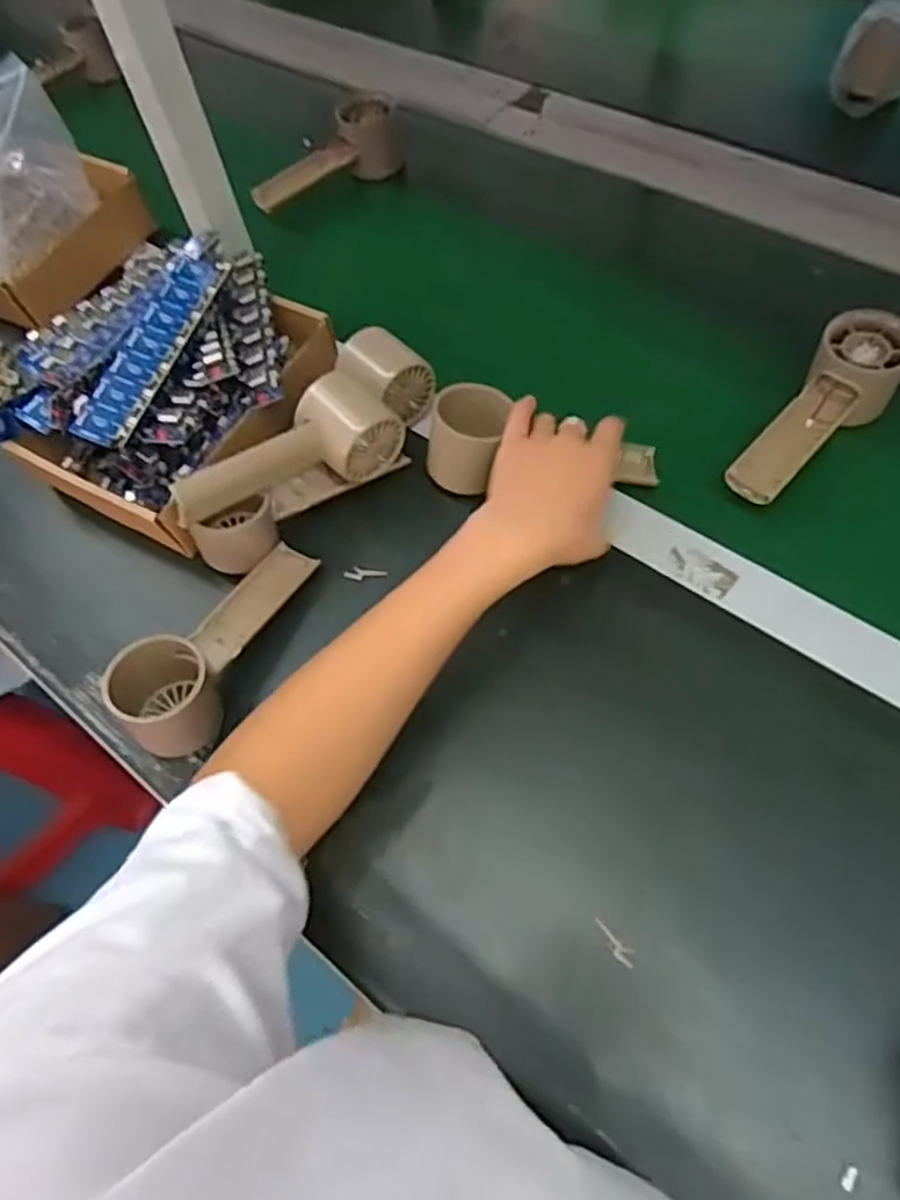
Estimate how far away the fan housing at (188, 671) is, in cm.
47.4
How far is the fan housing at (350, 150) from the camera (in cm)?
71.6
